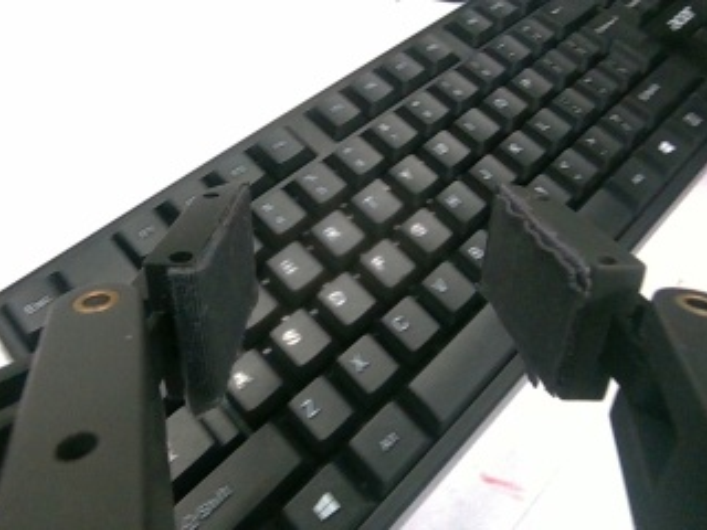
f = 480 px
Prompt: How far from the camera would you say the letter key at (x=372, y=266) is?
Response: Depth: 15.6cm.

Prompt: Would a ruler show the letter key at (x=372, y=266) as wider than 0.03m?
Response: no

